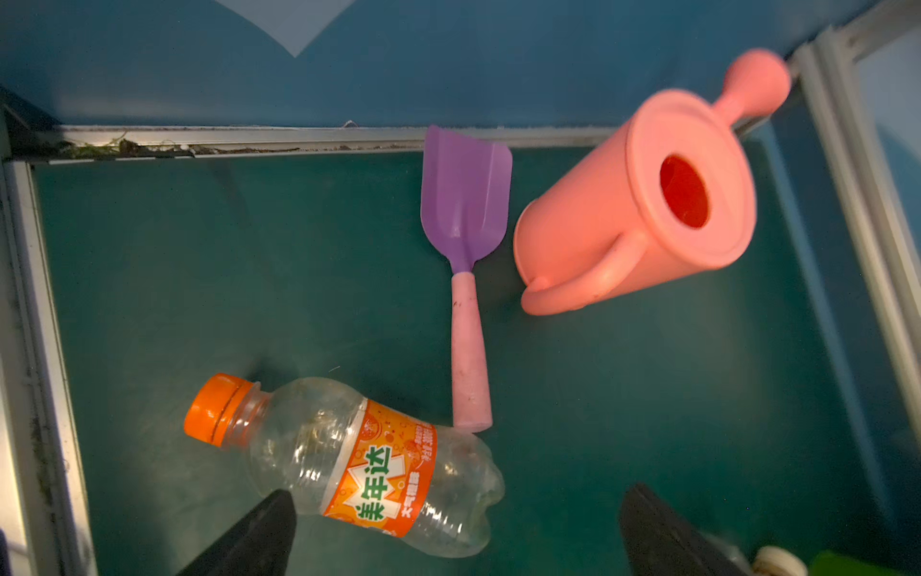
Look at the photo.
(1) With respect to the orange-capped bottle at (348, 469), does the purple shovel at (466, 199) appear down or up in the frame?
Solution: up
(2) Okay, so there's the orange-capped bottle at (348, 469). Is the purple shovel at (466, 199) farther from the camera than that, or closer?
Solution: farther
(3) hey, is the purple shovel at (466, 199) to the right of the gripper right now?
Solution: yes
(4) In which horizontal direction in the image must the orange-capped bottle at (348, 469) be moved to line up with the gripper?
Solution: right
